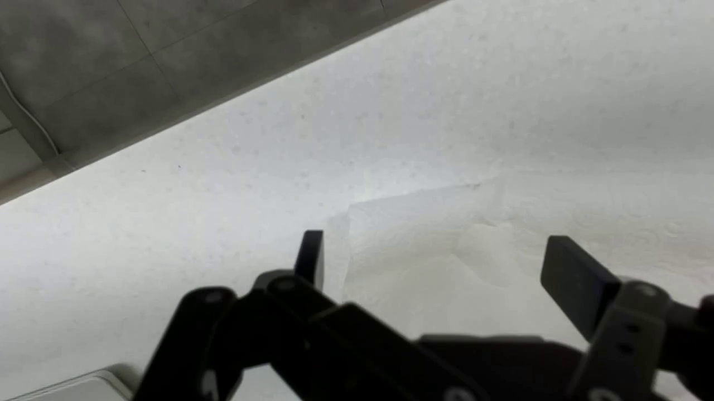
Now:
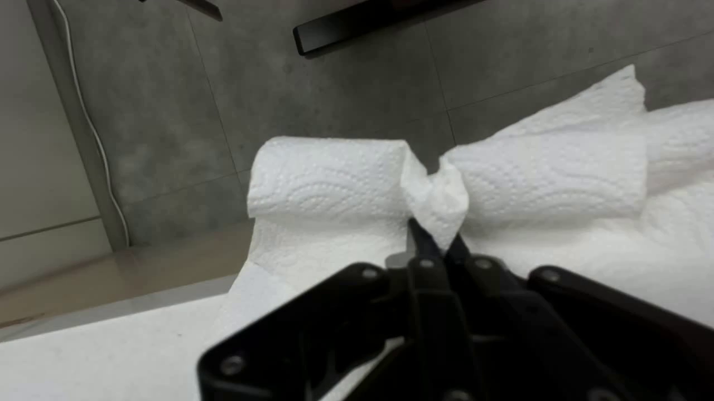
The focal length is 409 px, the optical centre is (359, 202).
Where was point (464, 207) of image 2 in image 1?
out of view
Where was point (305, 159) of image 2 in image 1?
out of view
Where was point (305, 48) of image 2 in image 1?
out of view
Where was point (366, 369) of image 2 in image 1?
moved
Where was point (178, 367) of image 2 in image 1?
[148, 199]
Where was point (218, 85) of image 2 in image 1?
out of view
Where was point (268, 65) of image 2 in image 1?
out of view
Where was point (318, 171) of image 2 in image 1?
out of view
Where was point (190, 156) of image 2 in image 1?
[92, 43]
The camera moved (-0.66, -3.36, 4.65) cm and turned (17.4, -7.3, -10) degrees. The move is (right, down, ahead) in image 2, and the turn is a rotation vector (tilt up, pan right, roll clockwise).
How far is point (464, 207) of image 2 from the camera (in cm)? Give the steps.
Match in image 1: out of view, so can't triangulate
Estimated depth ~ 14.6 cm
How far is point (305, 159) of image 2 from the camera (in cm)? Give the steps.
Match in image 1: out of view, so can't triangulate
Estimated depth ~ 16.7 cm
